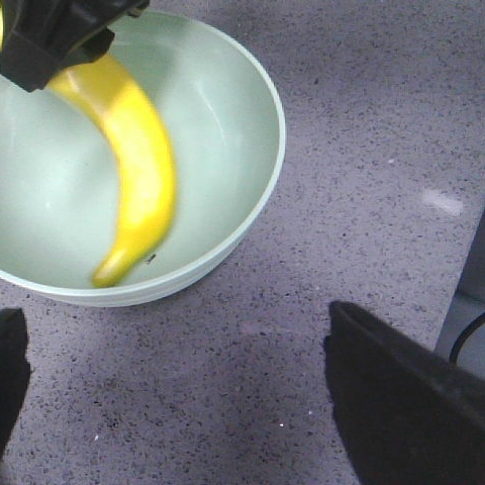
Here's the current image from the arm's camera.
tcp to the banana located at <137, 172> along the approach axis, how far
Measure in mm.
around 199 mm
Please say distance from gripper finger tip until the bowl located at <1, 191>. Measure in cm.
around 22.7 cm
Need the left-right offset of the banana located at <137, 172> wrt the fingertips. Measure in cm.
1.9 cm to the left
